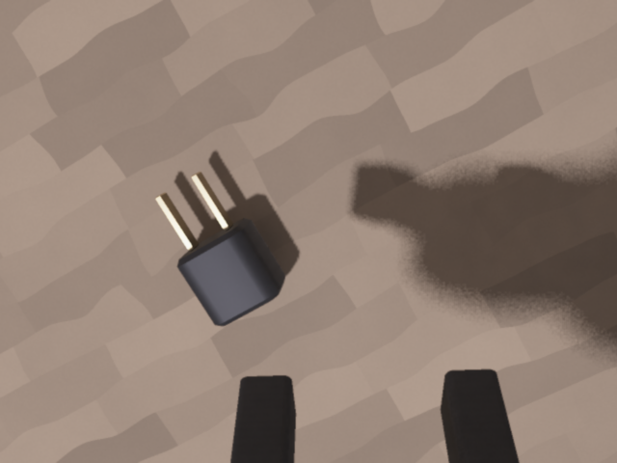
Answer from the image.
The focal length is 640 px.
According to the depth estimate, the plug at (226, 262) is 7.2 in from the camera.
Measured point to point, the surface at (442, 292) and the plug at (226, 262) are 2.7 in apart.
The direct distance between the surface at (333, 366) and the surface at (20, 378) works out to 4.2 in.
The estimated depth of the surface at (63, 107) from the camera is 7.8 in.
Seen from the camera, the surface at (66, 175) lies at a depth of 8.0 in.
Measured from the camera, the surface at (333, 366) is 8.3 in away.
